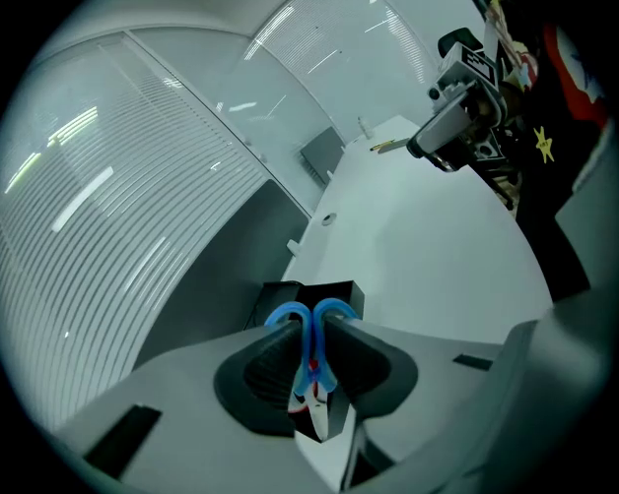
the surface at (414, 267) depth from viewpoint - 23 centimetres.
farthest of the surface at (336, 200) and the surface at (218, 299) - The surface at (336, 200).
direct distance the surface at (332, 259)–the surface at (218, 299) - 31 centimetres.
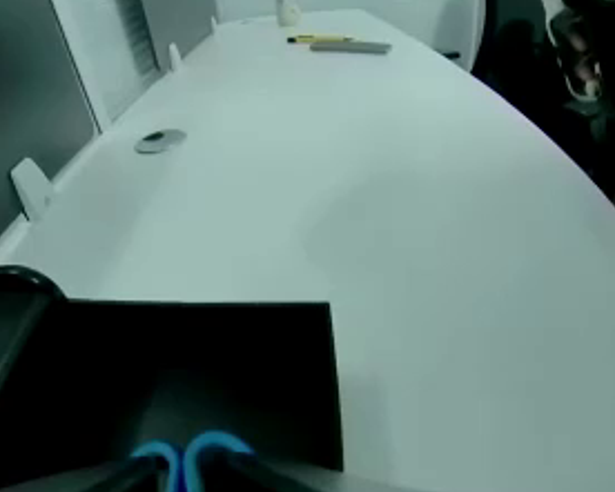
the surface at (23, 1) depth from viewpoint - 23 centimetres.
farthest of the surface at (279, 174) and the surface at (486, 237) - The surface at (279, 174).
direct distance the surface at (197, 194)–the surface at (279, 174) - 8 centimetres.
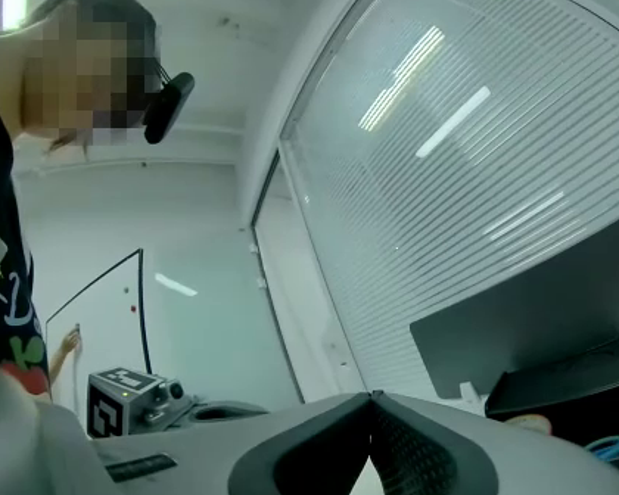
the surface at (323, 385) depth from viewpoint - 150 centimetres.
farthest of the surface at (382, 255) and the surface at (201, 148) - The surface at (201, 148).
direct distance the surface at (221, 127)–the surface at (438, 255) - 265 centimetres.
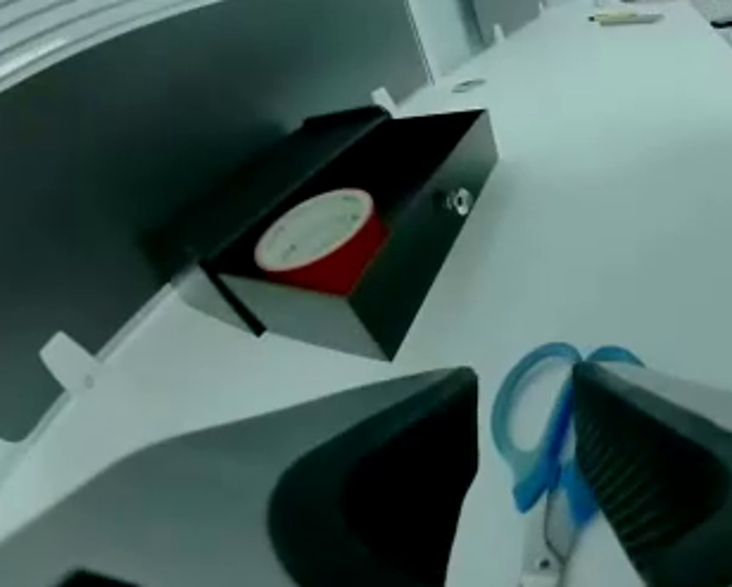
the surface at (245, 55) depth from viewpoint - 39 centimetres.
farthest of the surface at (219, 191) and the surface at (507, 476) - The surface at (219, 191).
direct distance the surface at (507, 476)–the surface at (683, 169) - 25 centimetres.
